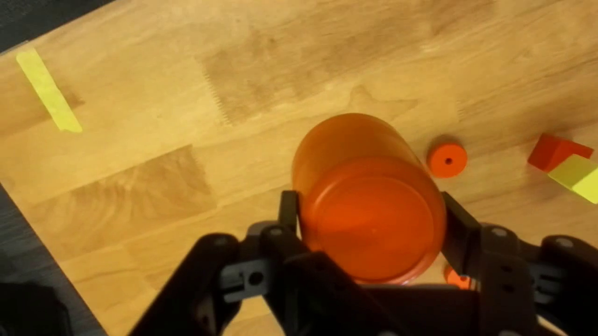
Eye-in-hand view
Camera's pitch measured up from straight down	19 degrees
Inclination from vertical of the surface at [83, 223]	90 degrees
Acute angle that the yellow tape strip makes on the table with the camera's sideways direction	68 degrees
